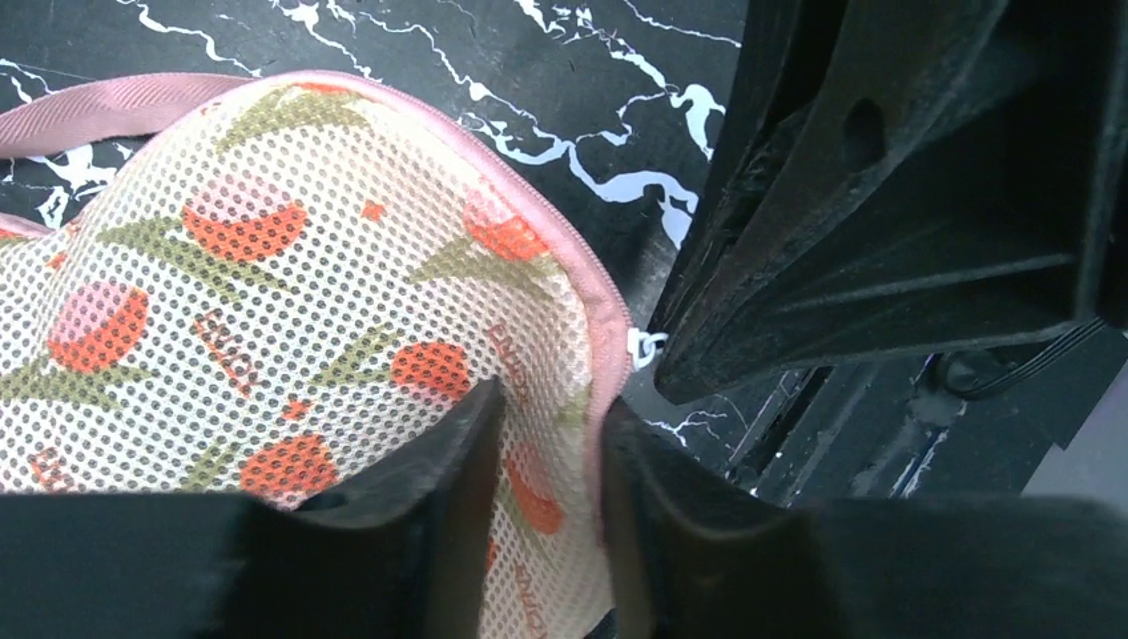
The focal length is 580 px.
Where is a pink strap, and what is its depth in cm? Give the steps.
Position in the image: (131, 105)
Opposite edges: (119, 79), (130, 134)
Size in pixels = sqrt((130 - 119)^2 + (134 - 79)^2) = 56 px
True size ≈ 1.9 cm
Distance from the camera = focal length * true size / size in pixels = 580 * 1.9 / 56 = 19.7 cm
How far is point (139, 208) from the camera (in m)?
0.137
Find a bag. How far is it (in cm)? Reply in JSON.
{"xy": [315, 266], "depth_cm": 14.2}
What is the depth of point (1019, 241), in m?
0.089
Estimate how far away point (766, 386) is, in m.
0.250
